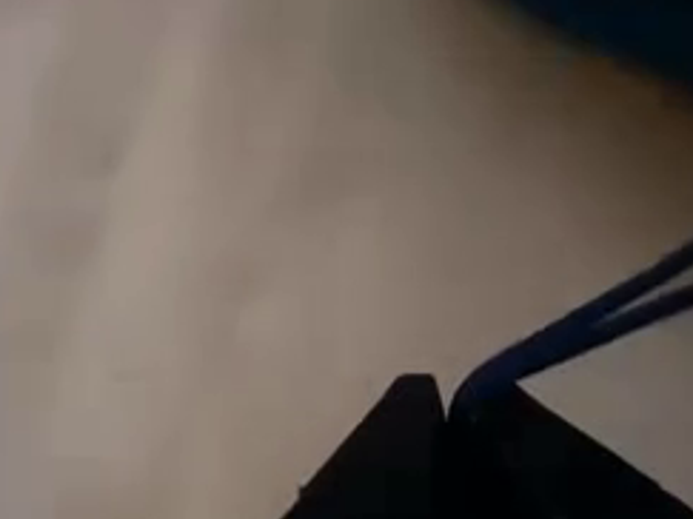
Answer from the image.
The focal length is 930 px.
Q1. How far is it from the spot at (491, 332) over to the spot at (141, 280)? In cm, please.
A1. Approximately 10.0 centimetres.

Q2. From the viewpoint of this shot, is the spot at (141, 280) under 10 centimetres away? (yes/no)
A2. No.

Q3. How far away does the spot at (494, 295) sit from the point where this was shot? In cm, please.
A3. Approximately 20.4 centimetres.

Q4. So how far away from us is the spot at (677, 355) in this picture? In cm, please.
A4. Approximately 18.3 centimetres.

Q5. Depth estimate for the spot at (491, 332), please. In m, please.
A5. Approximately 0.201 metres.

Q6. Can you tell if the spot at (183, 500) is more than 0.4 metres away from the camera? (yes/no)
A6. No.

